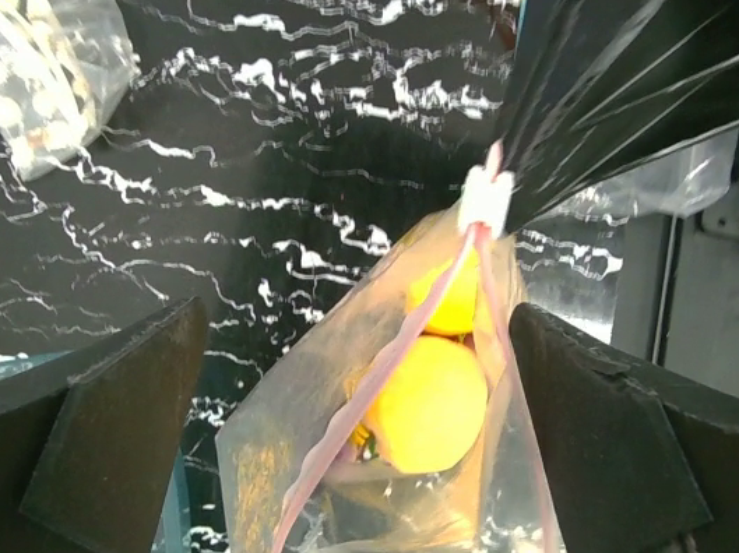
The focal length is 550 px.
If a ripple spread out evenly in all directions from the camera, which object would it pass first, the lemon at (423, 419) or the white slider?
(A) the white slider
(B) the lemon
A
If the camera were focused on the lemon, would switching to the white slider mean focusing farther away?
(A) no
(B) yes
A
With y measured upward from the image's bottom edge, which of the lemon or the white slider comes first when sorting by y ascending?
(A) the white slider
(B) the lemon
B
